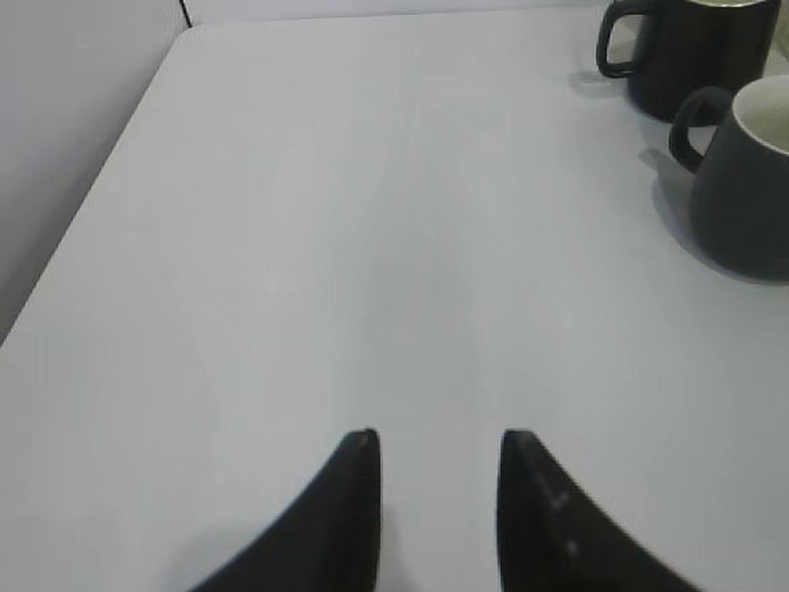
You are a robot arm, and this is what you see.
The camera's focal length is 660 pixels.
Along the gripper's axis, how far is the black mug seen at 773,185 ahead of the jaws (meters)?
=> 0.223
Distance and direction, both horizontal and vertical, from the gripper's aim to the black mug seen at 773,185 (meters)? Positive means left and up.
=> [-0.166, 0.012]
